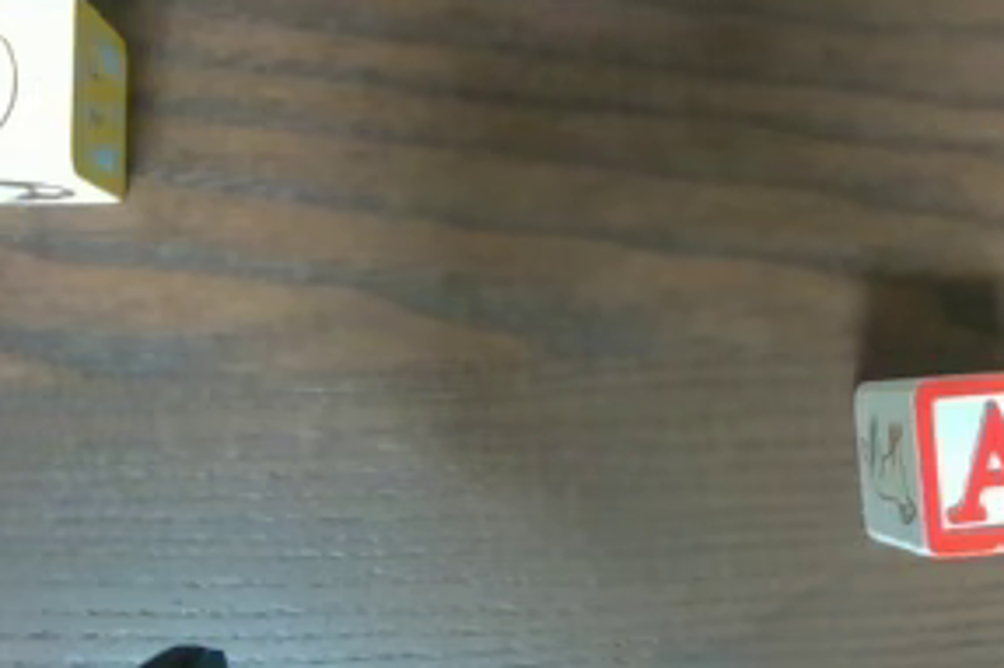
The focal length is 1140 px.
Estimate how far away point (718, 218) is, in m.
0.220
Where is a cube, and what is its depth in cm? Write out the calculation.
Location: (970, 438)
Edges: (963, 374), (980, 555)
Apparent span = √((980 - 963)² + (555 - 374)²) = 182 px
Real span ≈ 3.0 cm
Distance from the camera = focal length · real span / apparent span = 1140 · 3.0 / 182 = 18.8 cm
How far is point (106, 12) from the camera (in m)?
0.208
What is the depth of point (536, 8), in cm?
21.9
